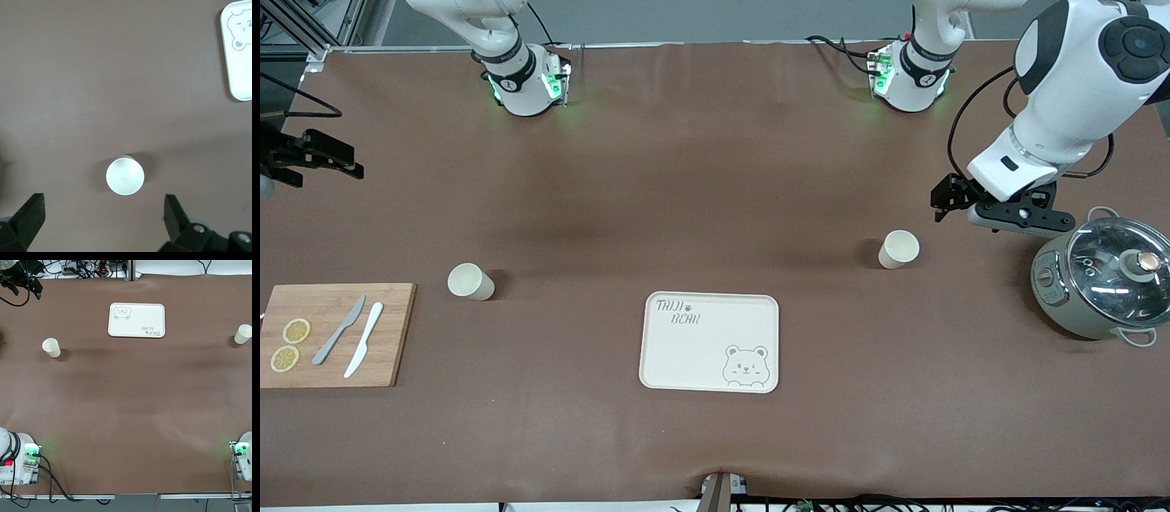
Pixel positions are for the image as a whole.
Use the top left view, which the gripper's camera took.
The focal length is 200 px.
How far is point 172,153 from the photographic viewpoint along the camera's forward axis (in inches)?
19.46

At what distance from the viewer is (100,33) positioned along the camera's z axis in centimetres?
47.5

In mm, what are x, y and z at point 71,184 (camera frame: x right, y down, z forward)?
(-135, 145, 496)

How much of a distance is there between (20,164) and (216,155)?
18.92 inches

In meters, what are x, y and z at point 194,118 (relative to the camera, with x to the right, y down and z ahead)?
(0.162, -0.018, 0.490)

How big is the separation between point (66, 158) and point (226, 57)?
44.6 cm

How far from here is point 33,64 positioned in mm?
477

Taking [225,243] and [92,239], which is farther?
[92,239]

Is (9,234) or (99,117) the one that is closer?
(9,234)

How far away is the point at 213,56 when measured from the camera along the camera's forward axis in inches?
18.96

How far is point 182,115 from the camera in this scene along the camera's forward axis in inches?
19.26

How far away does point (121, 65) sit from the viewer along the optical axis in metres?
0.480

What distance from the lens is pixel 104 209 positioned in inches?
19.71

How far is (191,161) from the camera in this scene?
19.53 inches

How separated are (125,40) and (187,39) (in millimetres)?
145

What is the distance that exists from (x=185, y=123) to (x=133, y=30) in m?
0.248
